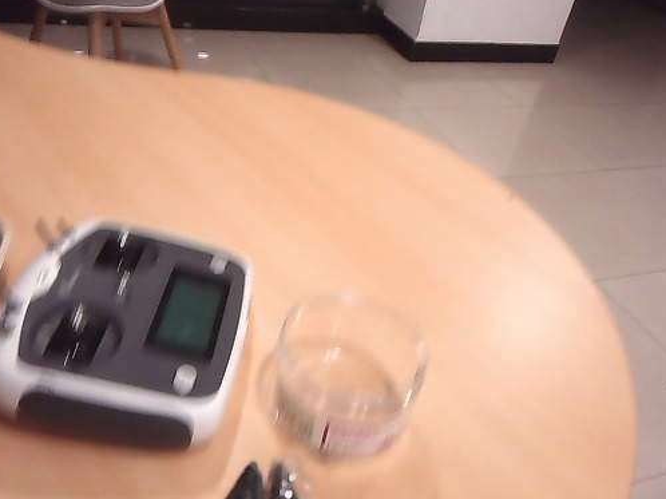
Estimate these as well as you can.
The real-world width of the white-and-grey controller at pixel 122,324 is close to 14.7 centimeters.
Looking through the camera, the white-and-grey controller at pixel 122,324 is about 38.7 centimeters away.
